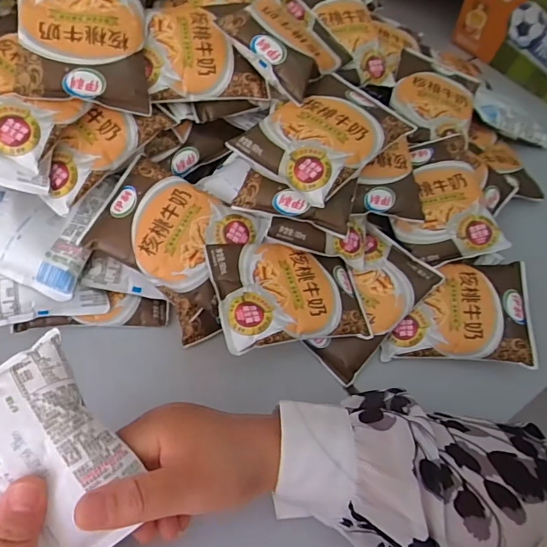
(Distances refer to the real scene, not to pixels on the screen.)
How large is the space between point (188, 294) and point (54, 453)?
16.6 cm

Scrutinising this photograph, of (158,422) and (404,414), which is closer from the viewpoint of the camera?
(158,422)

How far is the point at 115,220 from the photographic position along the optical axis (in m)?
0.384

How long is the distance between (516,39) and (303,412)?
0.640 m

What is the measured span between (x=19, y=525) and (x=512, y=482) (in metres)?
0.284

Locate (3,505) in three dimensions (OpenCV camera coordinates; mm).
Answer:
(-139, 120, 236)

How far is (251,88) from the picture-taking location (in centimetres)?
41.4

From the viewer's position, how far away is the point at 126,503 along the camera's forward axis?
0.772 feet

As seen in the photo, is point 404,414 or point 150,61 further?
point 150,61

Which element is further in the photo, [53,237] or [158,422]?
[53,237]

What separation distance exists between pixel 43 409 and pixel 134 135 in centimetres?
23.5

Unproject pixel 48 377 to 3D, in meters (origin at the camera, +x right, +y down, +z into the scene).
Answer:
(-0.128, 0.059, 0.262)

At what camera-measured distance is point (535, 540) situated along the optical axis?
0.279 m

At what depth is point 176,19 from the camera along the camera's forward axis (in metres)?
0.402

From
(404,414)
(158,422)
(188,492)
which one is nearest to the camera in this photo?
(188,492)

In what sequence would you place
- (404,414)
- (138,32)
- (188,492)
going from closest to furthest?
1. (188,492)
2. (404,414)
3. (138,32)

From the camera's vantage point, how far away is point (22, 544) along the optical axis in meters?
0.230

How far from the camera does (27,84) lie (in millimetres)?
345

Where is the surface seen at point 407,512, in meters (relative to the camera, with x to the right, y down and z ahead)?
(0.082, 0.146, 0.281)

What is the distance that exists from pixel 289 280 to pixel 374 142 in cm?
13.4

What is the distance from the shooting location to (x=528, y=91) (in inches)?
27.11

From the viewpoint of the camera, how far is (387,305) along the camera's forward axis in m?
0.405

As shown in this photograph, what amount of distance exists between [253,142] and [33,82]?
0.170 metres
